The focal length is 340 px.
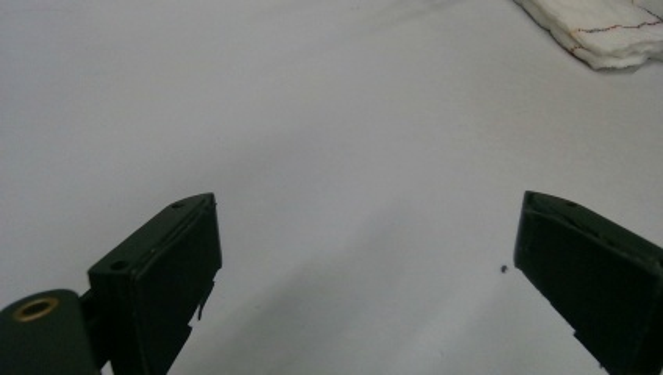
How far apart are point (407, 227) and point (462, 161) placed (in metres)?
0.058

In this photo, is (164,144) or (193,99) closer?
(164,144)

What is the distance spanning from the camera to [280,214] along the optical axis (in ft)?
0.519

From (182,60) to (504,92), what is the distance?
0.721 feet

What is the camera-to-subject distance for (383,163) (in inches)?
7.24

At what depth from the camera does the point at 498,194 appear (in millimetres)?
178

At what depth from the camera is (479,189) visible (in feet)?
0.587

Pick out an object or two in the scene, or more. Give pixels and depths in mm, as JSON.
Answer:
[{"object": "cloth", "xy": [601, 30], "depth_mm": 275}]

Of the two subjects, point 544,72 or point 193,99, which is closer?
point 193,99

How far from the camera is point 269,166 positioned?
0.574 feet

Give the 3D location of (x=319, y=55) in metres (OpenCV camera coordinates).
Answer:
(-0.009, -0.094, 0.240)

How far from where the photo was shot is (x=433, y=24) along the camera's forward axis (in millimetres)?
285

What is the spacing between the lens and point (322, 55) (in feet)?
0.790

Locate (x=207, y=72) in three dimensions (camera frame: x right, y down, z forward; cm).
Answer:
(-8.0, -7.4, 21.7)

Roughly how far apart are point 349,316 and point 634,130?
23.0cm

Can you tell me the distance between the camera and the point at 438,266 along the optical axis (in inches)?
5.89

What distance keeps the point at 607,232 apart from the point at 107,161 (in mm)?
196

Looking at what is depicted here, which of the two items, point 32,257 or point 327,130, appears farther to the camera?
point 327,130
